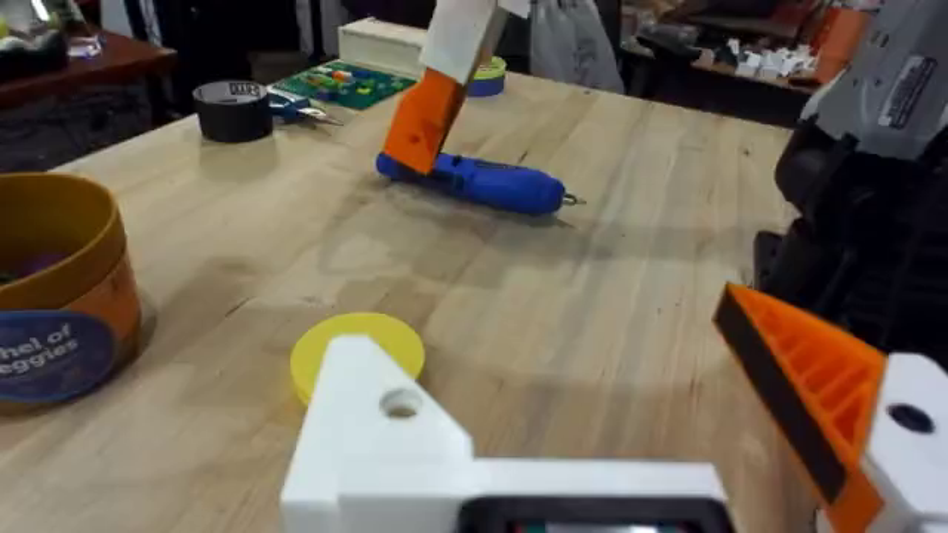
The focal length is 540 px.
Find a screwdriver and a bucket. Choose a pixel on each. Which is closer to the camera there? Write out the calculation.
Screwdriver: at (519, 190), depth: about 54.3 cm
Bucket: at (70, 311), depth: about 29.9 cm
Compare the depths: 29.9 < 54.3
Answer: bucket
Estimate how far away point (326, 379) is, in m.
0.134
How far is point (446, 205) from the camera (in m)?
0.573
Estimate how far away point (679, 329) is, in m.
0.439
